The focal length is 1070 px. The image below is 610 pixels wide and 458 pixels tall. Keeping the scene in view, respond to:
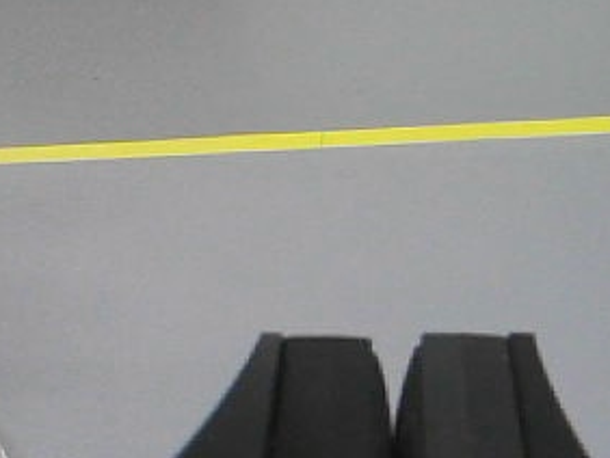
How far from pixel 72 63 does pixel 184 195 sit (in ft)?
1.853

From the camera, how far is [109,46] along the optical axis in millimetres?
2180

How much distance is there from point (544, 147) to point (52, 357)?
81.4 centimetres

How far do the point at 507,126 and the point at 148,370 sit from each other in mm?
742

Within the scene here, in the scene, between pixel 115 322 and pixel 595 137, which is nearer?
pixel 115 322

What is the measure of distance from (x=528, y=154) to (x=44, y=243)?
763 mm

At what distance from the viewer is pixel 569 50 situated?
6.482 feet

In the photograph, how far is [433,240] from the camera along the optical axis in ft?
5.088

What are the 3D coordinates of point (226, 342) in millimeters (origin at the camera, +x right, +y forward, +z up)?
(-103, 1430, -148)

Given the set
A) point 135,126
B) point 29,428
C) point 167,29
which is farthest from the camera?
point 167,29

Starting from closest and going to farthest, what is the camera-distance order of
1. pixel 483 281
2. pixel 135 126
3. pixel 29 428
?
pixel 29 428 → pixel 483 281 → pixel 135 126

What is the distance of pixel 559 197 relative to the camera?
5.251 ft

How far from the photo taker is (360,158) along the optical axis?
1.742 m

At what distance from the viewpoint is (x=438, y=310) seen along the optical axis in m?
1.422

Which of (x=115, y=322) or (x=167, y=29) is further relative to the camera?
(x=167, y=29)

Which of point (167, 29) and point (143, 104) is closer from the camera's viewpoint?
point (143, 104)

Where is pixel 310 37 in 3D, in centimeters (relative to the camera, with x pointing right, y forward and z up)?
(0.8, 212.2, 38.3)

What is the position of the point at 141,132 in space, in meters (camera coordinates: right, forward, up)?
(-0.284, 1.886, 0.169)

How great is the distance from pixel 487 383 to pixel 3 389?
4.480ft

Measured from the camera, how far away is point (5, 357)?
1.458 m

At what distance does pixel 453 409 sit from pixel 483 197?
1.535 metres

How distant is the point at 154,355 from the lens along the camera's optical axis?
1427 mm

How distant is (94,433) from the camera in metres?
1.330
